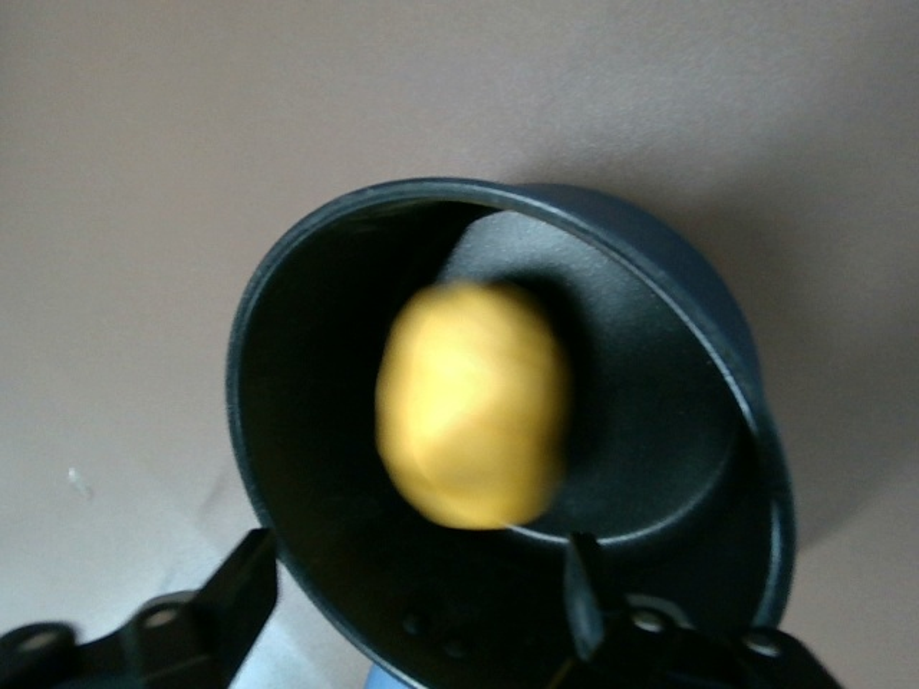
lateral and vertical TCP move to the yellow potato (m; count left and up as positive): (-0.01, 0.05)
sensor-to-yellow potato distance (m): 0.16
